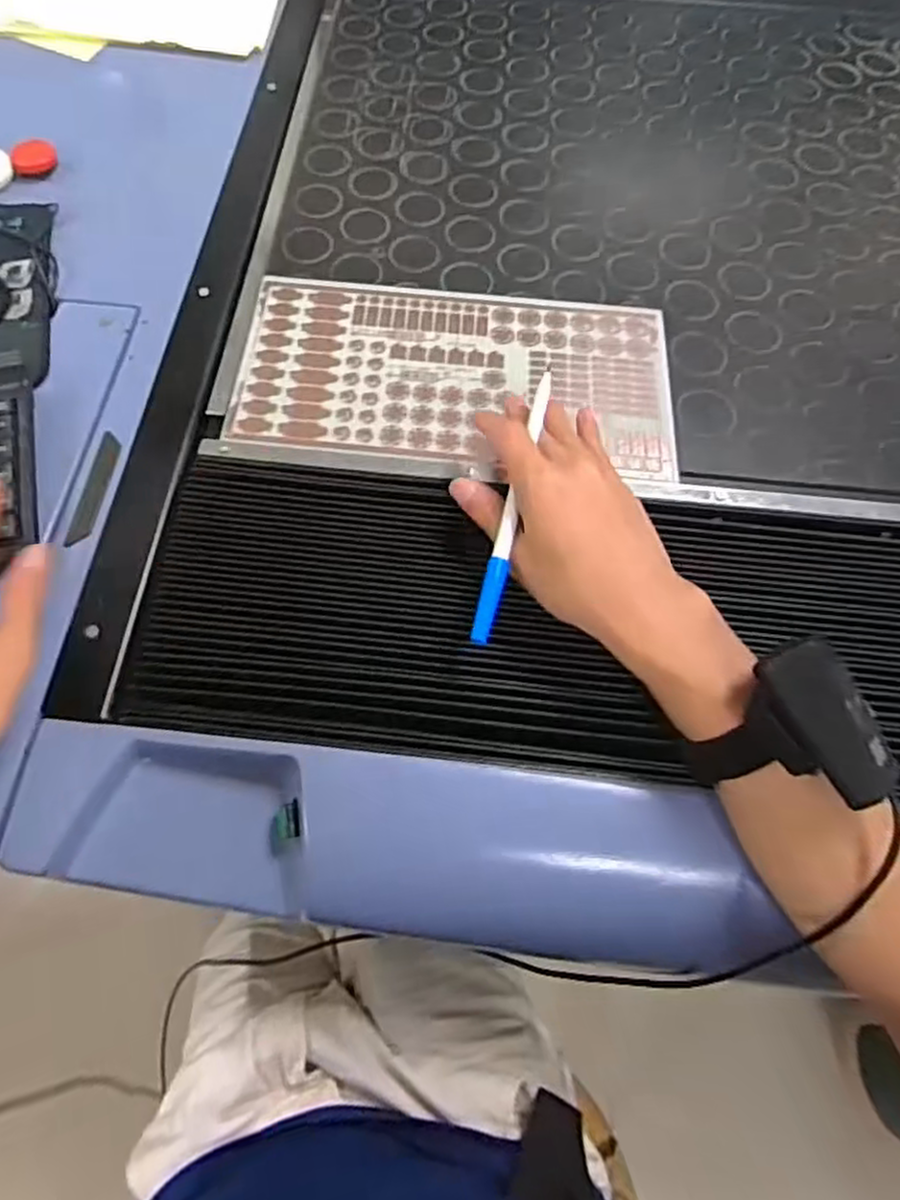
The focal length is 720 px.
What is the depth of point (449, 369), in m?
0.529
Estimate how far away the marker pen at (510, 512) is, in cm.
41.3
